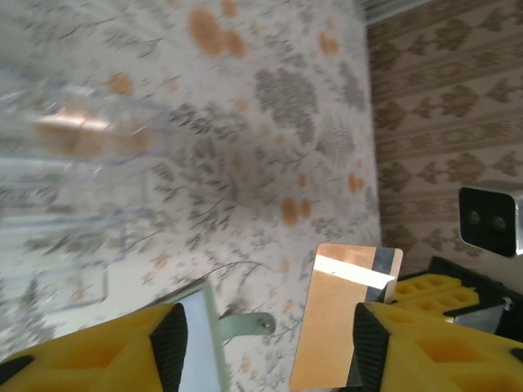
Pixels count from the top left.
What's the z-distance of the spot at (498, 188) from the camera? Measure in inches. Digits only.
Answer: 7.6
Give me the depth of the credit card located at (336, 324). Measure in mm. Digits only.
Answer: 177
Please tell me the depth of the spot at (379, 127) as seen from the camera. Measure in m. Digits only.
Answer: 0.758
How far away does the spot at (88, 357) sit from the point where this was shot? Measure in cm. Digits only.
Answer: 7.0
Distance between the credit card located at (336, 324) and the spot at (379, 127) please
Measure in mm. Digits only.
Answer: 667
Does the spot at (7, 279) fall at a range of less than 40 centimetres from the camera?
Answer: Yes
